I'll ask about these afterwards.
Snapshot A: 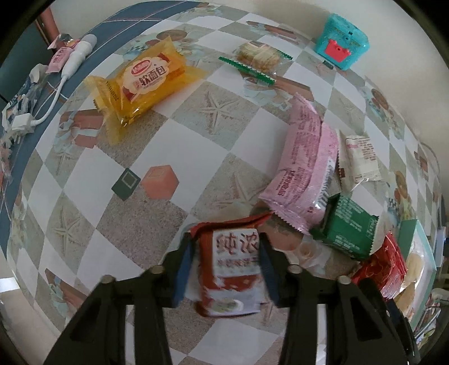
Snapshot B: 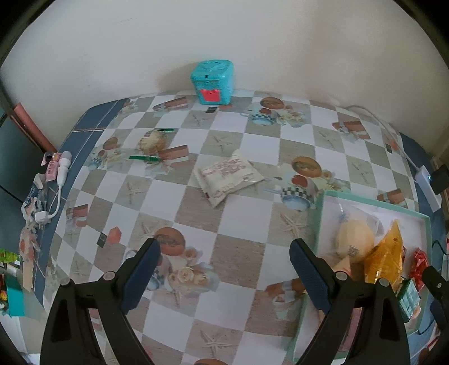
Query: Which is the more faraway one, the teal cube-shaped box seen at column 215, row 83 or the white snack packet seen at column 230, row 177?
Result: the teal cube-shaped box
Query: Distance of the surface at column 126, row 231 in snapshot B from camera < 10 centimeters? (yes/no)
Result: no
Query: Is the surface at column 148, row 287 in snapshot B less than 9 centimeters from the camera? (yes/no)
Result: no
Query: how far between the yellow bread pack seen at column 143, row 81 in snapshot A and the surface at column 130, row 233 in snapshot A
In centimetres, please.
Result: 12.6 centimeters
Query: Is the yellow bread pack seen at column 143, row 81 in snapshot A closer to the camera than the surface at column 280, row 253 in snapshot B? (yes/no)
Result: yes
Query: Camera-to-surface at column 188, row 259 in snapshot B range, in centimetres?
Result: 21.5 centimeters
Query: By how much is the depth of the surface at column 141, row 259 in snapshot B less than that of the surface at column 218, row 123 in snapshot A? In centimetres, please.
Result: 6.6 centimeters
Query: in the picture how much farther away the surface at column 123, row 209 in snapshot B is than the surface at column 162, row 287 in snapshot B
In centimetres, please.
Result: 6.0 centimeters
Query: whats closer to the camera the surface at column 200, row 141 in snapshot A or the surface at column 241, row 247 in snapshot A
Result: the surface at column 241, row 247 in snapshot A
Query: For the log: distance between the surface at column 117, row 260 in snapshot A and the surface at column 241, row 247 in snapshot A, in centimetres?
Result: 10.5 centimeters
